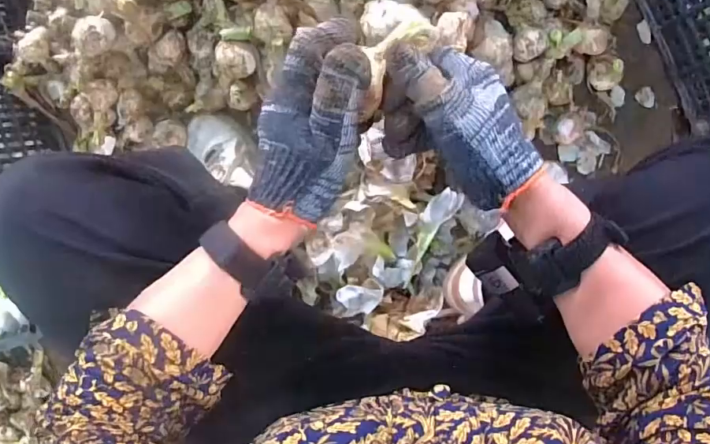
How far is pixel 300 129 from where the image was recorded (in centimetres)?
29.1

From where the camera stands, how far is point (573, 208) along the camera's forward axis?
11.20 inches

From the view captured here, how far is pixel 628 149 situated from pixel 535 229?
1.629 ft

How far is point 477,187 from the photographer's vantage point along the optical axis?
0.294m

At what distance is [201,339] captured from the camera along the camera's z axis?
29.6 centimetres

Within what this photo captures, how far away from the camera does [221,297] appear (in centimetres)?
29.7

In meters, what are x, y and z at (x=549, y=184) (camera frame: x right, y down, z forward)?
(0.122, -0.020, 0.284)

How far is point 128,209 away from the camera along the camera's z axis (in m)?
0.340

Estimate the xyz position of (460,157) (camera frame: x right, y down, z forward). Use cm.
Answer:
(6.3, -3.7, 28.4)

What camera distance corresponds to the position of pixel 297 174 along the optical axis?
0.297 m

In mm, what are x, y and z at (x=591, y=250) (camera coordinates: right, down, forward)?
(151, 22, 283)

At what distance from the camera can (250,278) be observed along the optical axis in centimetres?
30.7

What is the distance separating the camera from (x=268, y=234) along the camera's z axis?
303mm
